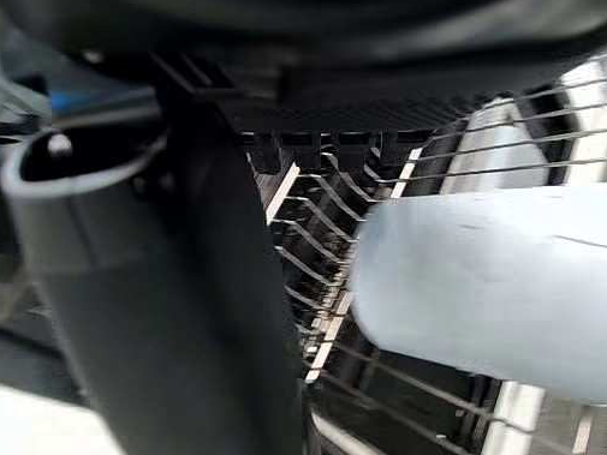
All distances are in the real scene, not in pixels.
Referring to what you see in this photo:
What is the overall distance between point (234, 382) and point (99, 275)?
2.9cm

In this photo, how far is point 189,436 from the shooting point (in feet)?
0.211

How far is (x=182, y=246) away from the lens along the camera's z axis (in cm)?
5.4

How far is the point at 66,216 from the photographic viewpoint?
48 mm

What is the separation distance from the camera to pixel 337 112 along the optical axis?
0.072 metres

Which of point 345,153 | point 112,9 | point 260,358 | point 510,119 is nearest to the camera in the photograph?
point 112,9

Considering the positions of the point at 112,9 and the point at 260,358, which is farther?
the point at 260,358

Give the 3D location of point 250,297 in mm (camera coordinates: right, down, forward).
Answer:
(-9, 12, 65)

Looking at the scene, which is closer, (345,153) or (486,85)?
(486,85)

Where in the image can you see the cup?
(537, 289)

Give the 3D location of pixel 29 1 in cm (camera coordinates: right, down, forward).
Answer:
(-3.3, -2.7, 4.5)

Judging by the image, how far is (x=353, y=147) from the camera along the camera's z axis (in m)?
0.123

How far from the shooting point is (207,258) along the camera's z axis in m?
0.057

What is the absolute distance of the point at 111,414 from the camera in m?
0.062

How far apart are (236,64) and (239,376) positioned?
5.1cm

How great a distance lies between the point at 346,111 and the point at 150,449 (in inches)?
2.81

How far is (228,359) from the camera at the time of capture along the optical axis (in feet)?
0.205
